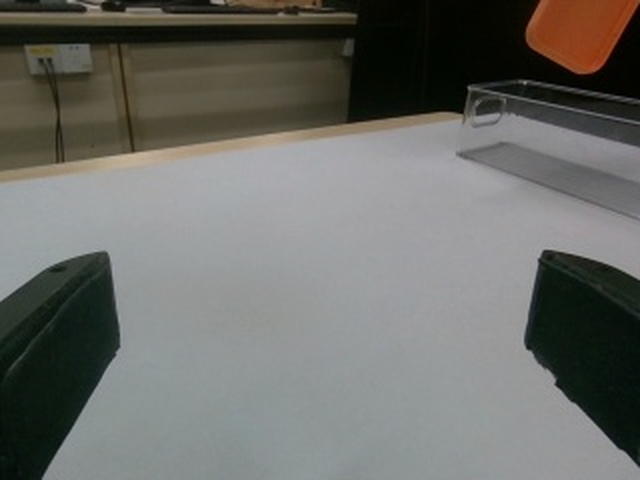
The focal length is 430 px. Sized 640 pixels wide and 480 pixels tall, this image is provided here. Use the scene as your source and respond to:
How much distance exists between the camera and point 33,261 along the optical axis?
0.25 meters

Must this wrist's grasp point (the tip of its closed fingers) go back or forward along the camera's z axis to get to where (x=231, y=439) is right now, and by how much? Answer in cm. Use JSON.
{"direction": "forward", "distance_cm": 4.9}

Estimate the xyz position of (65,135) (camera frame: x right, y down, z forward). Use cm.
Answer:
(-78.3, -32.3, 125.5)

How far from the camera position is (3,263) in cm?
24.2

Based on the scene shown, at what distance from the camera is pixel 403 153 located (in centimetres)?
48.0

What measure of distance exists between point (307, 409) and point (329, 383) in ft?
0.06

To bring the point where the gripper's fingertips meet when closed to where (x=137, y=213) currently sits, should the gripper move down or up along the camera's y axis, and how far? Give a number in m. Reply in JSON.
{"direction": "up", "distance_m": 0.027}

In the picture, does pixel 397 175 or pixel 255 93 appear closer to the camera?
pixel 397 175

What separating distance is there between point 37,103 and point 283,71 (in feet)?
2.82

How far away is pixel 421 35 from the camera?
4.596 ft

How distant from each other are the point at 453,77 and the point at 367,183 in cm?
114.6

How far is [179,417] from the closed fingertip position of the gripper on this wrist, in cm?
10.1

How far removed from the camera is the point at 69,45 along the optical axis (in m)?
1.14

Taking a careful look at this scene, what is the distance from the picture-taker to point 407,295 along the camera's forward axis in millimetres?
254

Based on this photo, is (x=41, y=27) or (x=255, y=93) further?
(x=255, y=93)

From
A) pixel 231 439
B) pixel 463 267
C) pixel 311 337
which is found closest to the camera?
pixel 231 439

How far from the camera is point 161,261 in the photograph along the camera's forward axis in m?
0.26

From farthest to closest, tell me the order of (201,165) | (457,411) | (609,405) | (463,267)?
(201,165) → (463,267) → (457,411) → (609,405)

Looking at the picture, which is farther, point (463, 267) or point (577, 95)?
point (577, 95)

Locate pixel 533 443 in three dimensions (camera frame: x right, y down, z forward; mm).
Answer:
(83, 80, 178)

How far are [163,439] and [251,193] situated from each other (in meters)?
0.23

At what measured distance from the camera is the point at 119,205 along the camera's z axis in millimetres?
320

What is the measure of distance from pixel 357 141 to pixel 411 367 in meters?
0.35

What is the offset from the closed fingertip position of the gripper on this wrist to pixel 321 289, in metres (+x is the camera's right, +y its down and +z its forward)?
(0.001, 0.022, 0.138)

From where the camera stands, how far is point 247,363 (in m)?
0.20

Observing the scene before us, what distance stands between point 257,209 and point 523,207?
22.2cm

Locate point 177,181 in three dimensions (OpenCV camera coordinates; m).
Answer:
(-0.125, -0.052, 0.368)
